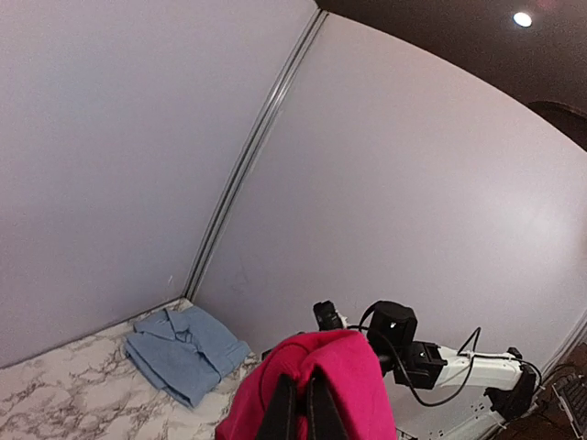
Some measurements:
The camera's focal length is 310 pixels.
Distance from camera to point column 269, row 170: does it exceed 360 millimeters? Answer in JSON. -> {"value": true}
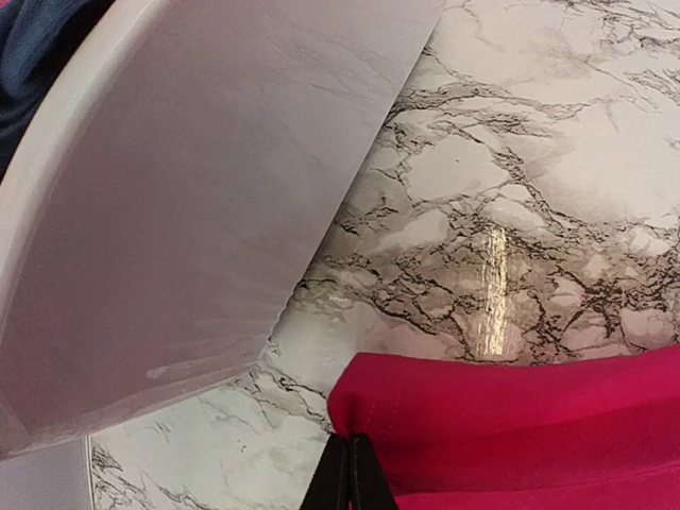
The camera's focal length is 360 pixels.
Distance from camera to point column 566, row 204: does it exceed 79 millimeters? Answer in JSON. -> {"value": true}
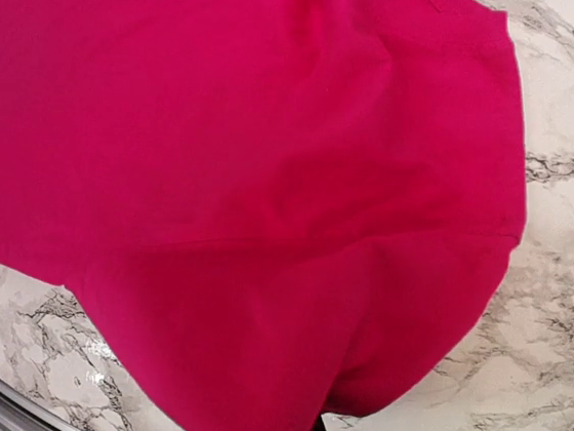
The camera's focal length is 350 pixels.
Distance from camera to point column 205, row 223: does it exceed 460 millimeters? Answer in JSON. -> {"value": false}
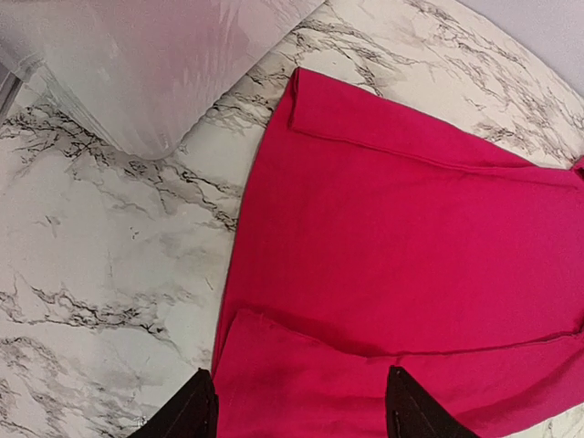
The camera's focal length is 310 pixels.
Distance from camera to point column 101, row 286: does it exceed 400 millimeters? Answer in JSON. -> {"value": false}
